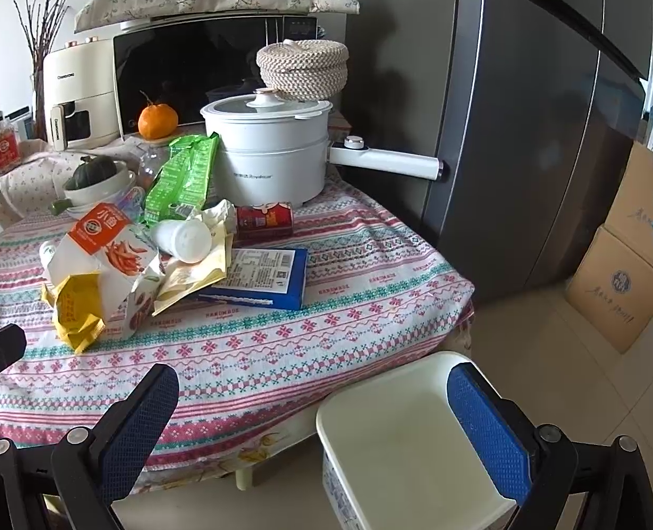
| estimated depth of the white bottle @ [183, 238] | 34.3 centimeters |
| lens-to-yellow wrapper @ [76, 309] distance | 29.2 centimeters |
| 3D dist the red can @ [265, 220] to the blue box @ [260, 275] | 11.2 centimeters |
| depth of the empty white bin @ [412, 456] | 40.8 centimeters |
| farther item, the fridge @ [539, 88] vs the surface at [499, 23] | The fridge @ [539, 88] |
| direct distance the yellow wrapper @ [76, 309]–the fridge @ [539, 88] | 81.3 centimeters |
| the green bag @ [181, 175] → the empty white bin @ [412, 456] length | 58.7 centimeters |
| proximity winner the red can @ [265, 220] vs the blue box @ [260, 275] | The blue box |
